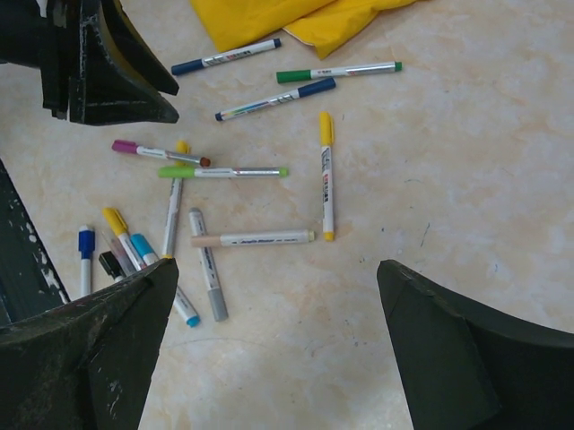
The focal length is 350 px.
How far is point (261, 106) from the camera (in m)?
0.399
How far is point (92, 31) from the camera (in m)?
0.226
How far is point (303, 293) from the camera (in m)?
0.337
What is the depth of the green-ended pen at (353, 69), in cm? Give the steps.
Actual span: about 13.9 cm
Endpoints: (276, 77), (401, 65)
Span in pixels = sqrt((401 - 276)^2 + (77 - 65)^2) = 126 px
Depth = focal length * actual span / span in pixels = 350 * 13.9 / 126 = 38.6 cm
